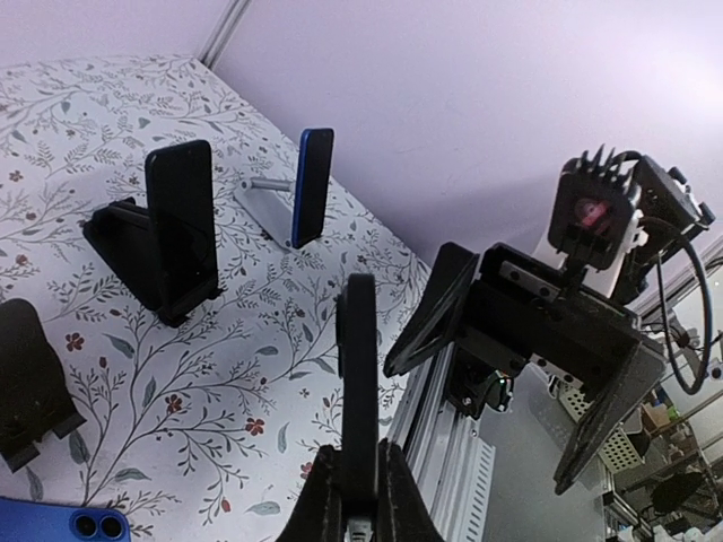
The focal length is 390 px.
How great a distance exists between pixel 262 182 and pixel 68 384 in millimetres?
345

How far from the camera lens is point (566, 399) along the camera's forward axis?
2.293ft

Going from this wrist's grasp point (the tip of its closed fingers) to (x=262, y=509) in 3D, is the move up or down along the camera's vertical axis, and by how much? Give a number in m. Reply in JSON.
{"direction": "down", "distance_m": 0.143}

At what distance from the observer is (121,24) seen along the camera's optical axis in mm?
473

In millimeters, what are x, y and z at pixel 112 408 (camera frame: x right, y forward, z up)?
(-185, 237, -108)

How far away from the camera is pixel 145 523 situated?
0.647ft

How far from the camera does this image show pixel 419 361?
7.96 inches

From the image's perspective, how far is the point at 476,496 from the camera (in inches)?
15.78

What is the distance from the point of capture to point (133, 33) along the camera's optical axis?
0.512m

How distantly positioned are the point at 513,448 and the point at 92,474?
54.3cm

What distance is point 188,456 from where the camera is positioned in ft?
0.827

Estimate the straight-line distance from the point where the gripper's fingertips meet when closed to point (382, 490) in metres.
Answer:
0.023

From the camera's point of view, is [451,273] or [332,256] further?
[332,256]

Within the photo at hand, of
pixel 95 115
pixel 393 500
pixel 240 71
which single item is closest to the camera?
pixel 393 500

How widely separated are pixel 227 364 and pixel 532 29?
0.666 m

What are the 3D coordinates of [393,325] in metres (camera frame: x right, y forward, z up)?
(0.050, 0.527, -0.083)

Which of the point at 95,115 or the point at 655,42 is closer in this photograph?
the point at 95,115

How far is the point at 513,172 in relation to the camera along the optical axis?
0.631 meters

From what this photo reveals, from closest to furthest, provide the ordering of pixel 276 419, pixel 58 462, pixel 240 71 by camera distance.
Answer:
pixel 58 462, pixel 276 419, pixel 240 71

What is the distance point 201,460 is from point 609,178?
0.317 metres

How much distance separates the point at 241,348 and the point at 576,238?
30.3 centimetres

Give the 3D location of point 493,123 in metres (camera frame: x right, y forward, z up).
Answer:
(0.235, 0.611, 0.246)

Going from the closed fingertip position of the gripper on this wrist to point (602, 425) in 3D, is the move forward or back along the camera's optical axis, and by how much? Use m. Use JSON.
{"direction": "forward", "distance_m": 0.038}

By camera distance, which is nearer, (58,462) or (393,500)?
(393,500)

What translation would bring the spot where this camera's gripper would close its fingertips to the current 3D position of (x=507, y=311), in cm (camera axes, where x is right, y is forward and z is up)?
(8.7, 11.8, 2.5)

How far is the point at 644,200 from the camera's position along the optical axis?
193 mm

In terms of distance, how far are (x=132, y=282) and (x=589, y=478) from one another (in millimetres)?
829
